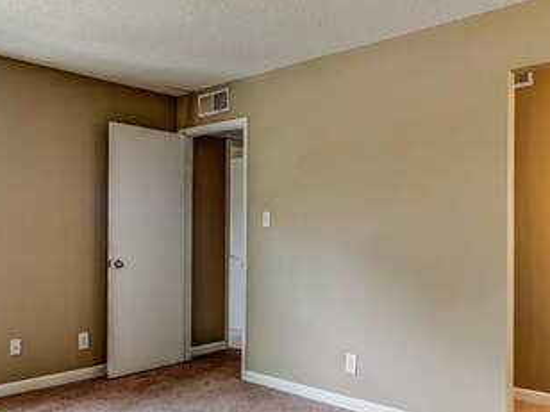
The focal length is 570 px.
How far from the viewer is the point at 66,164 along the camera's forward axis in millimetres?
4260

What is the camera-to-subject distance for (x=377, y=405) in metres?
3.54

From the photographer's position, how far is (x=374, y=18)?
3292mm

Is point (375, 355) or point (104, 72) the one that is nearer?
point (375, 355)

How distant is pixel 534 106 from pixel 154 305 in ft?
10.5

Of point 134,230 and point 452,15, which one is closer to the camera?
point 452,15

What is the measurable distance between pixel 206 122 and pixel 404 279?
7.25 feet

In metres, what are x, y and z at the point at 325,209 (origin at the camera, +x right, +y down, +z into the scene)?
(0.34, 0.03, 3.91)

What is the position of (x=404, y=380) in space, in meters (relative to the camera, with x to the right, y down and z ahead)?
(0.78, 1.06, 3.44)

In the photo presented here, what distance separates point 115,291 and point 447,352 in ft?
8.23

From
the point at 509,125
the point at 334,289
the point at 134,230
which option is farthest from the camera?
the point at 134,230

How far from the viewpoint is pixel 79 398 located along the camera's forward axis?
3.79 metres

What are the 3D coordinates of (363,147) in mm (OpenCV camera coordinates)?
(562, -371, 3741)

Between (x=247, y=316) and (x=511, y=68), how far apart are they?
2.46 meters

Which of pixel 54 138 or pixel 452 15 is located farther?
pixel 54 138

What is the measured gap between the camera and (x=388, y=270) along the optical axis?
3.56 meters

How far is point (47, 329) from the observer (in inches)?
161

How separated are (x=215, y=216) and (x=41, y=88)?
75.7 inches

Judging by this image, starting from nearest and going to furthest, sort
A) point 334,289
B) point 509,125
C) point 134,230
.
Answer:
point 509,125 → point 334,289 → point 134,230

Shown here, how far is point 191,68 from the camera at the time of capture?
13.8ft

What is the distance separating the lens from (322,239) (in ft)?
12.8

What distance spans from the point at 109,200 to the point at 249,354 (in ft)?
5.28

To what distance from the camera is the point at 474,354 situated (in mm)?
3176
